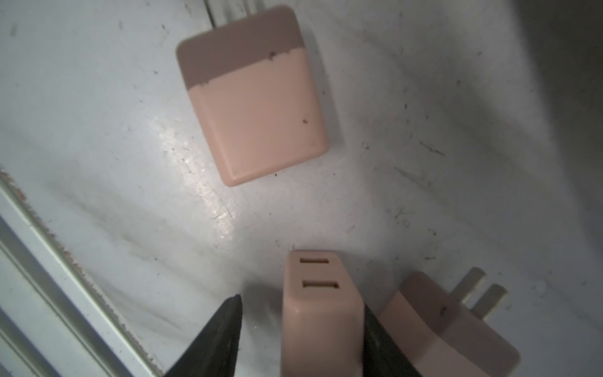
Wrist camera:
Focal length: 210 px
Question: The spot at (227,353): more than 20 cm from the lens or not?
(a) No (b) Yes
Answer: a

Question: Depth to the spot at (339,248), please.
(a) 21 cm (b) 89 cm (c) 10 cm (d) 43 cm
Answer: c

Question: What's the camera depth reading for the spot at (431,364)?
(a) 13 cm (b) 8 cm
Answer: b

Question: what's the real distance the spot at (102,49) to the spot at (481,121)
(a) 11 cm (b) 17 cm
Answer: b

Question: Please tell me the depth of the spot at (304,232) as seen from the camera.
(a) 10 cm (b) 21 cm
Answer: a

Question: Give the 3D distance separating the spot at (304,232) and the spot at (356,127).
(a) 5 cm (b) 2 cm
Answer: a

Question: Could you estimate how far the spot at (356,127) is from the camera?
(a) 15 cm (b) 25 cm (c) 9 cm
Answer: c

